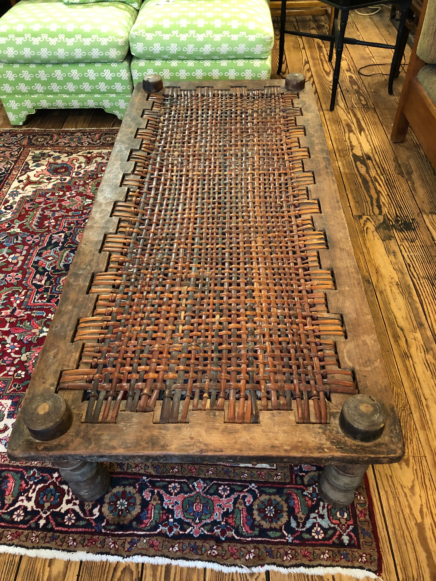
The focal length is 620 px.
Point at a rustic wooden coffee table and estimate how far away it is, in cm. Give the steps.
Location: (214, 302)
Opposite edges: (193, 459), (240, 85)
Apparent size = √((240 - 193)² + (459 - 85)²) = 377 px
Actual size ≈ 101.9 cm
Distance = focal length × actual size / apparent size = 620 × 101.9 / 377 = 167.6 cm
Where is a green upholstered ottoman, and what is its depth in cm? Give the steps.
Location: (202, 69)
Opposite edges: (130, 67), (269, 69)
Apparent size = √((269 - 130)² + (69 - 67)²) = 139 px
Actual size ≈ 67.8 cm
Distance = focal length × actual size / apparent size = 620 × 67.8 / 139 = 302.4 cm
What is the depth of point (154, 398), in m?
1.513
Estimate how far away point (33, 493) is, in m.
1.783
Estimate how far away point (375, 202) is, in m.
2.722
